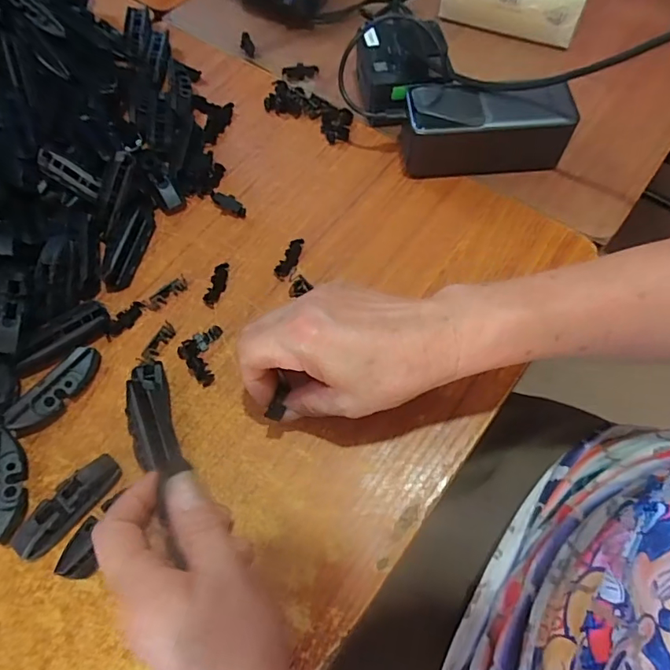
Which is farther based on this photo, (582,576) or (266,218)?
(266,218)

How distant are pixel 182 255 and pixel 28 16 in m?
0.300

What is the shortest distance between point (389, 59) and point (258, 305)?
241 millimetres

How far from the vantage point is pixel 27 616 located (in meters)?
0.298

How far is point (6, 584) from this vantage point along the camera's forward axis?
0.307 meters

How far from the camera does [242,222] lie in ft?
1.365

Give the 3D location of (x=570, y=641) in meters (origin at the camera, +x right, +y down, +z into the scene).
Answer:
(0.124, 0.162, 0.264)

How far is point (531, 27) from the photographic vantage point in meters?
0.486

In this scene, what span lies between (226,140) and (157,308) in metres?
0.176

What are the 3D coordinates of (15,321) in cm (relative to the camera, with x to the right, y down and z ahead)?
(-22.0, -0.9, 34.4)

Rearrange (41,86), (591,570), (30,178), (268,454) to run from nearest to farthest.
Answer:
1. (591,570)
2. (268,454)
3. (30,178)
4. (41,86)

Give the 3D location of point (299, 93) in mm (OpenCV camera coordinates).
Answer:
(-33, -223, 463)

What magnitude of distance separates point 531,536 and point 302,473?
0.196 metres

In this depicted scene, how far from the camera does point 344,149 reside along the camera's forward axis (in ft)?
1.457

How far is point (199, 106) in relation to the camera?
47.1 centimetres

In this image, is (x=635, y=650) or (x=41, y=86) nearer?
(x=635, y=650)

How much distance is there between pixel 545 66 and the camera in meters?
0.498

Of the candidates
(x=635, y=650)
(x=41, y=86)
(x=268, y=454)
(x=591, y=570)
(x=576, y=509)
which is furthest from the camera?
(x=41, y=86)

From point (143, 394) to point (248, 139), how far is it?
25.6 cm

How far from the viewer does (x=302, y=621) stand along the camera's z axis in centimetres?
29.0

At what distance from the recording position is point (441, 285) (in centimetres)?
38.4

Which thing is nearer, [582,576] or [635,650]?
[635,650]

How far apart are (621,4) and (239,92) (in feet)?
1.326
